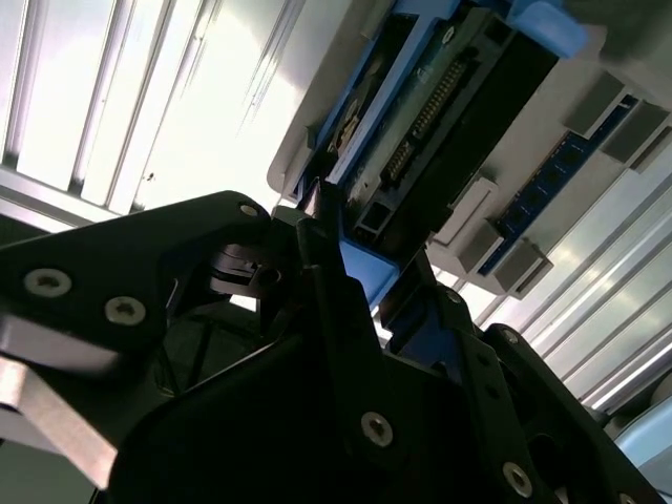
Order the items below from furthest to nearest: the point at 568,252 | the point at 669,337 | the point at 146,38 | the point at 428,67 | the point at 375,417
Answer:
the point at 669,337 → the point at 568,252 → the point at 146,38 → the point at 428,67 → the point at 375,417

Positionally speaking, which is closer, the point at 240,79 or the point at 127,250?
the point at 127,250

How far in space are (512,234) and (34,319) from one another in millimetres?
267

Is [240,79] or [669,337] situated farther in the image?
[669,337]

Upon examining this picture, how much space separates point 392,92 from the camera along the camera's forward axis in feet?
0.44

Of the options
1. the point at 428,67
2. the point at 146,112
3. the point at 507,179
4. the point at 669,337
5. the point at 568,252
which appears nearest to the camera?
the point at 428,67

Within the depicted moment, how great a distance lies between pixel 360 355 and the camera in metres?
0.08

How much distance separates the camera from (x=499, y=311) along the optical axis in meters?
0.34

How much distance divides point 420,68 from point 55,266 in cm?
10.7

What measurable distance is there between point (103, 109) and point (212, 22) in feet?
0.28

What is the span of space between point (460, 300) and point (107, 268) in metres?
0.09

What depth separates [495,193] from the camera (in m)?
0.27

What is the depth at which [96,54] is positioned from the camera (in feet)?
0.77

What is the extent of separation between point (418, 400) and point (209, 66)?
0.23 m

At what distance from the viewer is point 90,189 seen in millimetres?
274

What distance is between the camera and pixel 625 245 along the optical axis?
0.32 m

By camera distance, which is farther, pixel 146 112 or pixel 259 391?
pixel 146 112

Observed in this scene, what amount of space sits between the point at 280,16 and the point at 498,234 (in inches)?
7.38

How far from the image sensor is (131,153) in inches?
10.39

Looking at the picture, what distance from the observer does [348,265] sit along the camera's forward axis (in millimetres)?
124

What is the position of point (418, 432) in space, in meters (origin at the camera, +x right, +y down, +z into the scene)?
(0.015, 0.034, 0.077)

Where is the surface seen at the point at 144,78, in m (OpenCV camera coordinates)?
(-0.111, -0.100, 0.241)

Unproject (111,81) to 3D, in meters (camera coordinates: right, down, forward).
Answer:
(-0.130, -0.098, 0.241)
